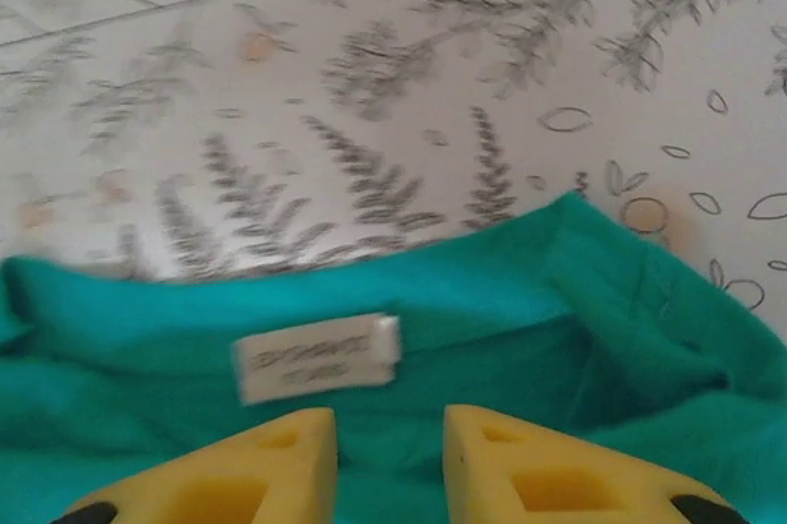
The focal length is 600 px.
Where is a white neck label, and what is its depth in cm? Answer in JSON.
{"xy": [318, 357], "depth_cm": 14.4}
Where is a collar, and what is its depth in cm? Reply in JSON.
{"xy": [576, 330], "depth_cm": 12.4}
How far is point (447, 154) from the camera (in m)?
0.140
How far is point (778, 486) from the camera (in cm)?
9.5
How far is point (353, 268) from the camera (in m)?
0.143
